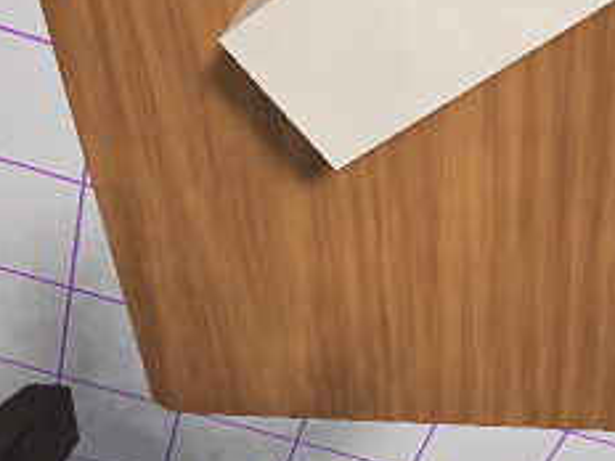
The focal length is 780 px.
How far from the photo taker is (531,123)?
0.257 m

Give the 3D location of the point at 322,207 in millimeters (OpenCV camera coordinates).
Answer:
(6, -9, 296)

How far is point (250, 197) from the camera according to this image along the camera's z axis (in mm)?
299

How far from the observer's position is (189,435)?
39.2cm

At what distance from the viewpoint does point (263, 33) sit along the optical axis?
0.711 feet

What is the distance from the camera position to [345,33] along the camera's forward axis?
0.212 metres

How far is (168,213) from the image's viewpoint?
31.1cm

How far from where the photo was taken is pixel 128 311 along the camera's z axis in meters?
0.347

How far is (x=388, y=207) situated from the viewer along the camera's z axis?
11.41 inches

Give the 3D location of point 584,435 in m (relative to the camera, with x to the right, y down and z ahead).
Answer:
(0.123, 0.091, 0.346)

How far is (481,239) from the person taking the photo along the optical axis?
291 mm
